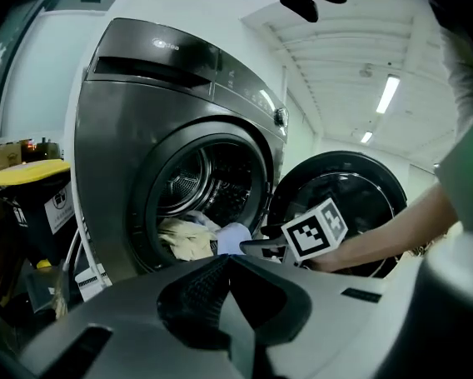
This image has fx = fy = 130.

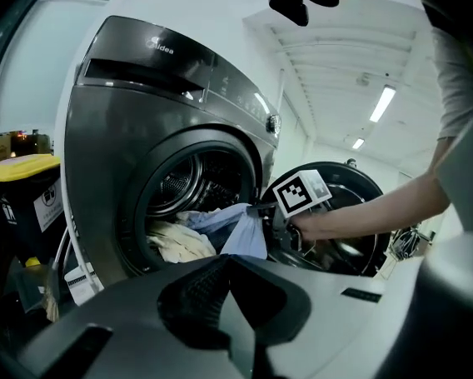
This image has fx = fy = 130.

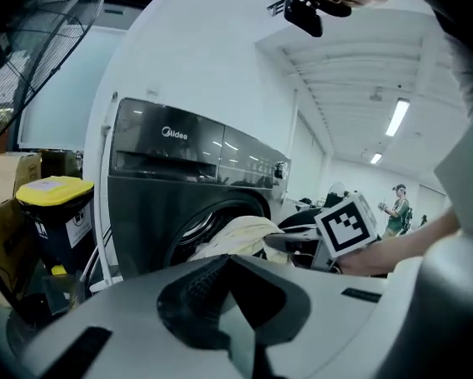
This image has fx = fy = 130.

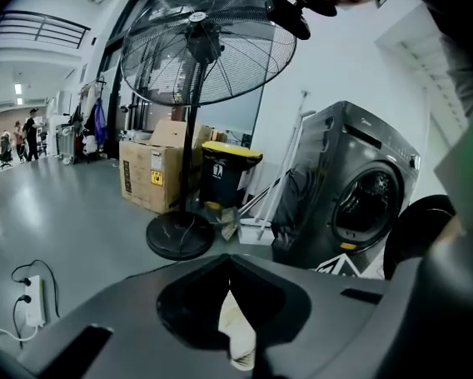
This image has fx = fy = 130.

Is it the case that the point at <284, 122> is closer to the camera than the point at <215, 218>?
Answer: no
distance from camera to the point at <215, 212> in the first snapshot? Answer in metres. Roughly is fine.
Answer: 0.74
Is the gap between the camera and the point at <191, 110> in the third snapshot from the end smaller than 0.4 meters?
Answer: yes
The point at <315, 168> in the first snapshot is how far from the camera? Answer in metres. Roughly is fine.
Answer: 0.36
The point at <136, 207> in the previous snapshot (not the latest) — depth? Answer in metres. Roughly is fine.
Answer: 0.19
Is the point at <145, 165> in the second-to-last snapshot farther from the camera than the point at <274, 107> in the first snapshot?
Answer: no
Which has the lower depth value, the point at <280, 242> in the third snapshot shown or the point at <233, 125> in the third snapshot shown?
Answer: point at <280, 242> in the third snapshot shown
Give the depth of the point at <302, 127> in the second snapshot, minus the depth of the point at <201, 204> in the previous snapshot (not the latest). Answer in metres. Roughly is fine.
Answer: 3.56
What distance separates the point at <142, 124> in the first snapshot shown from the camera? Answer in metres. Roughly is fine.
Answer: 0.14
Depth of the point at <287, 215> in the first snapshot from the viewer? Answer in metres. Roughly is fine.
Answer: 0.43
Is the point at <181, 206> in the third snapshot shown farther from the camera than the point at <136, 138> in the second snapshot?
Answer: yes
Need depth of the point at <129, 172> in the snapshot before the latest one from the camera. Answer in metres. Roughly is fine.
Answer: 0.17
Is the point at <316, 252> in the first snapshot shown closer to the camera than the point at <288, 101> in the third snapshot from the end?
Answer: yes
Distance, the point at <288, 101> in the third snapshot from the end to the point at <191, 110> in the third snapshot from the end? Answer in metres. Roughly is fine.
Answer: 3.25
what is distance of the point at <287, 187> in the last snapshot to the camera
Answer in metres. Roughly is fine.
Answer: 0.89
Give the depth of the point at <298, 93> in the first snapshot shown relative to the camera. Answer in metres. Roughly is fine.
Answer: 2.34
